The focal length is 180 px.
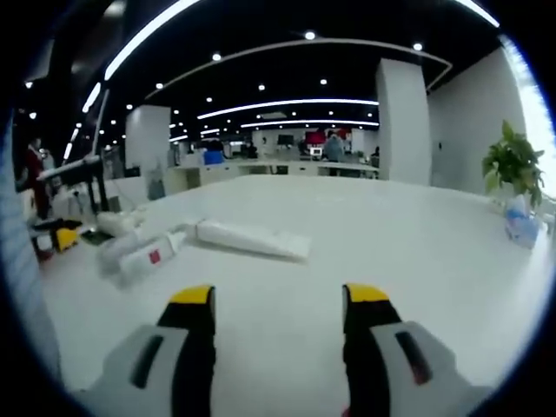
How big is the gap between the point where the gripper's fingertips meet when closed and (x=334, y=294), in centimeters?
5.5

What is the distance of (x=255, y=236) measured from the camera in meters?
0.233

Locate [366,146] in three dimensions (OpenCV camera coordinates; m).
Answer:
(2.569, -1.786, 4.701)

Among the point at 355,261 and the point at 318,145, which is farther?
the point at 318,145

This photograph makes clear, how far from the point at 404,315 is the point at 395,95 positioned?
2.921 metres

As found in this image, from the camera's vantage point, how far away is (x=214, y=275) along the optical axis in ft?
0.588

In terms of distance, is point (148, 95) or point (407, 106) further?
point (148, 95)

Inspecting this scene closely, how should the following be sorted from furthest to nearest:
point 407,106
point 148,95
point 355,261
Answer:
point 148,95
point 407,106
point 355,261

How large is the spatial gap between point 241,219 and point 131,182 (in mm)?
2016

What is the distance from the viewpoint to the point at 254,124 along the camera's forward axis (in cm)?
515.3

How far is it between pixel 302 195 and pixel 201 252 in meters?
0.372

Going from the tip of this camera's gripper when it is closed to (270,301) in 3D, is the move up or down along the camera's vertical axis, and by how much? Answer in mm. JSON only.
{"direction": "down", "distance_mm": 29}

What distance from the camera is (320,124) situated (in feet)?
16.271

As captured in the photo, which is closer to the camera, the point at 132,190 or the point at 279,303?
the point at 279,303

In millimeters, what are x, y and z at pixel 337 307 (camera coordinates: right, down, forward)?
(51, 87, 134)

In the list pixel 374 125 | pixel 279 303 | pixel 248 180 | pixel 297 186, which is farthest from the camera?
pixel 374 125

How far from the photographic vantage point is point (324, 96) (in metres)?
4.023

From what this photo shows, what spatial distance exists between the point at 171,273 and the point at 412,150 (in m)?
2.876

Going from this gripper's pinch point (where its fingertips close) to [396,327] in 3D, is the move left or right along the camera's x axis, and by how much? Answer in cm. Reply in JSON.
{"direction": "right", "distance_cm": 4.1}

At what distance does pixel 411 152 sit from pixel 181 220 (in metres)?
2.806

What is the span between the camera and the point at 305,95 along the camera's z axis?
411.8 centimetres

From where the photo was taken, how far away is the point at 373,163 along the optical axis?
3248mm

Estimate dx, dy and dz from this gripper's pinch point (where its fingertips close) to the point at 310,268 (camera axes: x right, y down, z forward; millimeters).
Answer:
(25, 14, 68)

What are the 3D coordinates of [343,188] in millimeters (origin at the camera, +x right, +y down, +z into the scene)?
(242, -68, 649)

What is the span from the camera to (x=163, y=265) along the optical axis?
0.186 meters

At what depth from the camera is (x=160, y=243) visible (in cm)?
20.2

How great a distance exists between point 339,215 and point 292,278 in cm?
22.4
